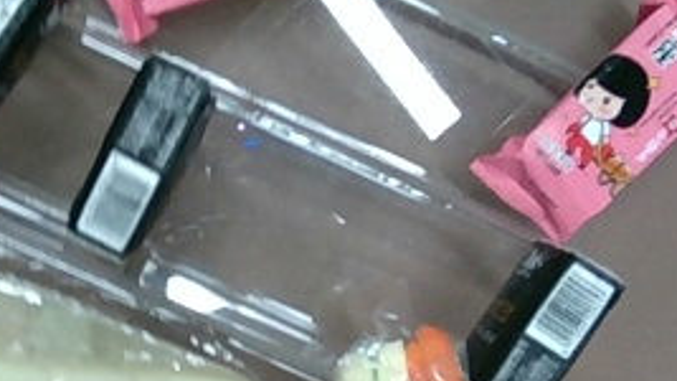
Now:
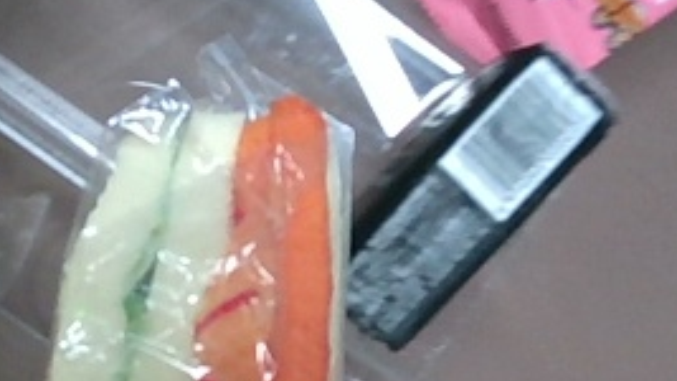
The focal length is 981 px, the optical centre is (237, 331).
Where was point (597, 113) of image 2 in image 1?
[612, 287]
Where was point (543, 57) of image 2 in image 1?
[575, 261]
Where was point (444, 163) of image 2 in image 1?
[528, 332]
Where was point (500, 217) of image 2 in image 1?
[565, 356]
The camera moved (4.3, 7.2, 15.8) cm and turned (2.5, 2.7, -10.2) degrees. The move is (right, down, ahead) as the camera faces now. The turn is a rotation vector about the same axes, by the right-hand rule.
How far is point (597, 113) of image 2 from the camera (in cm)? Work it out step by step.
Same point in image 1: (612, 287)
Lens distortion: small
Corrected for the turn = (612, 287) rotated by (-2.5, -2.7, 10.2) degrees = (558, 392)
Disparity in y = 392 − 113 = 279 px
Pixels from centre = 392 − 331 = 61 px
Depth = (focal length × move down − pixels from centre × move ahead) / disparity = (981 × 7.2 − 61 × 15.8) / 279 = (7063.2 − 963.8) / 279 = 6099.4 / 279 = 21.9 cm
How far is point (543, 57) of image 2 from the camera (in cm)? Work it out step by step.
Same point in image 1: (575, 261)
Lens distortion: small
Corrected for the turn = (575, 261) rotated by (-2.5, -2.7, 10.2) degrees = (527, 360)
Disparity in y = 360 − 57 = 303 px
Pixels from centre = 360 − 331 = 29 px
Depth = (focal length × move down − pixels from centre × move ahead) / disparity = (981 × 7.2 − 29 × 15.8) / 303 = (7063.2 − 458.2) / 303 = 6605 / 303 = 21.8 cm
